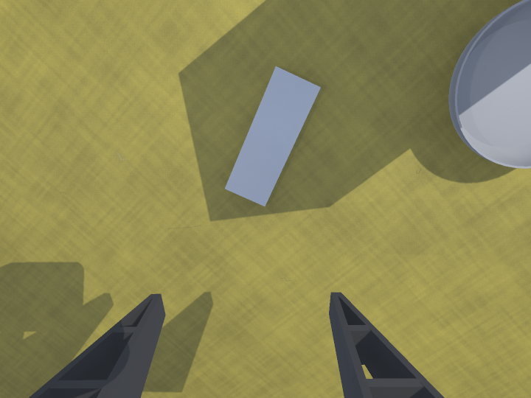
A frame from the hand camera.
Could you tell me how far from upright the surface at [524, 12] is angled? 37 degrees
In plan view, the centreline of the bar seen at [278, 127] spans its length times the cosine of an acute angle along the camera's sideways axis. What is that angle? 66 degrees
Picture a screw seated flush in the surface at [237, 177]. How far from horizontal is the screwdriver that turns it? 90 degrees
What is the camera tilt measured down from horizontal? 73 degrees
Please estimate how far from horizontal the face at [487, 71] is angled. 0 degrees
